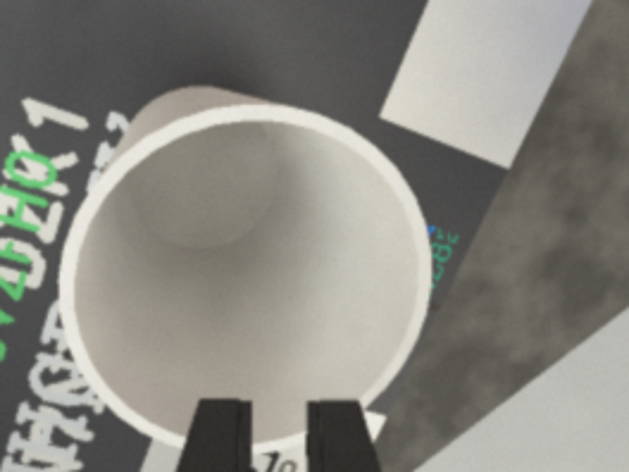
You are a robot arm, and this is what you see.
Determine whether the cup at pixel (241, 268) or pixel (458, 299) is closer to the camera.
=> the cup at pixel (241, 268)
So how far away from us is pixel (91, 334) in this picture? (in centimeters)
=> ~17.8 centimeters
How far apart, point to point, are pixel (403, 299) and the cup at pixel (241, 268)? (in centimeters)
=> ~8.9 centimeters
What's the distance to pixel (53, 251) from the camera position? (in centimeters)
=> ~27.6 centimeters
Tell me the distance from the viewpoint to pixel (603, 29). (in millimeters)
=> ~298 millimeters
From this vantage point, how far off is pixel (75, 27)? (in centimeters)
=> ~25.6 centimeters
